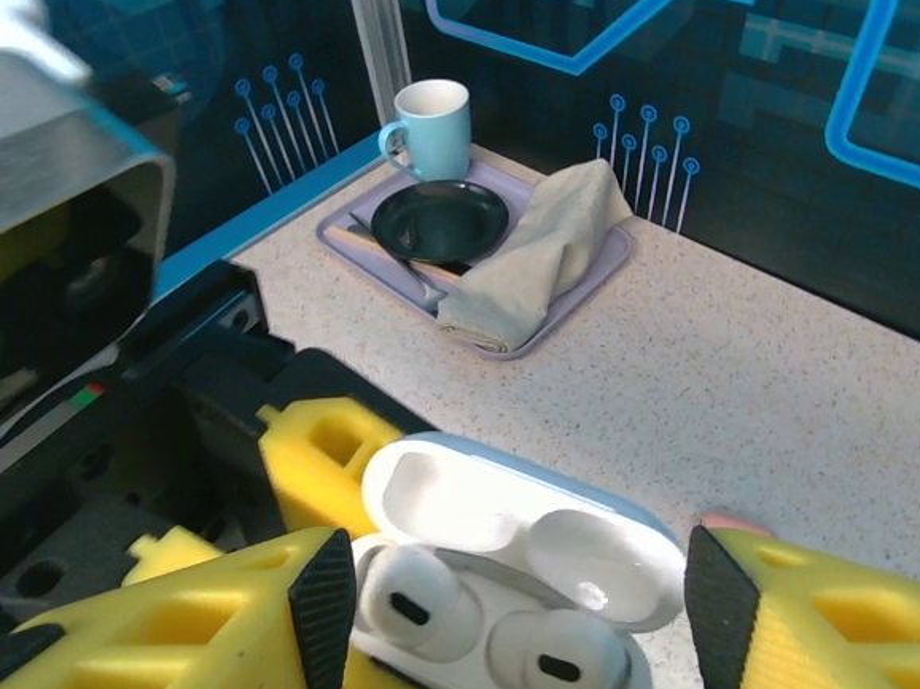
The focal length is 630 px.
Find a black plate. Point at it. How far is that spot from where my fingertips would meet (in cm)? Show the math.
Where the fingertips would meet: pixel (520, 559), depth: about 9.3 cm
Black plate: pixel (441, 225), depth: about 69.5 cm
Forward = object depth - fingertip depth = 69.5 - 9.3 = 60.2 cm
Right of the fingertips: about -7.9 cm
Down from the fingertips: about -14.9 cm
Distance = sqrt(forward^2 + right^2 + down^2) = sqrt(60.2^2 + (-7.9)^2 + (-14.9)^2) = 62.5 cm
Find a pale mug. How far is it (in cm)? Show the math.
Pixel: (433, 129)
Edges: (424, 81), (424, 180)
Span in the image = 180 - 81 = 99 px
True span: about 11.1 cm
Distance = focal length * true span / span in the image = 630 * 11.1 / 99 = 70.6 cm
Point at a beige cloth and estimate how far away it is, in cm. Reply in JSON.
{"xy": [534, 258], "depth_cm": 59.4}
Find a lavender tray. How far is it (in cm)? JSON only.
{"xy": [338, 233], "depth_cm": 70.3}
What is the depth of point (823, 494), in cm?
47.7
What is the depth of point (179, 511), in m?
0.138
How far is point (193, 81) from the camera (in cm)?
65.3
